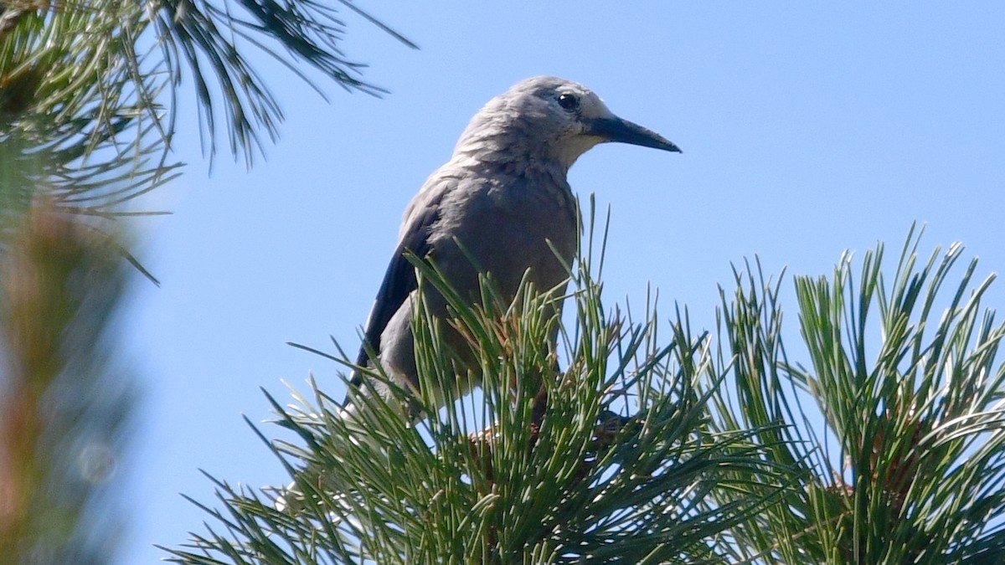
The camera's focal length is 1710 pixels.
Question: how far away is the bird located at 491,215 from the camera in this shot
In millimeters, please. Just the number.
Answer: 706

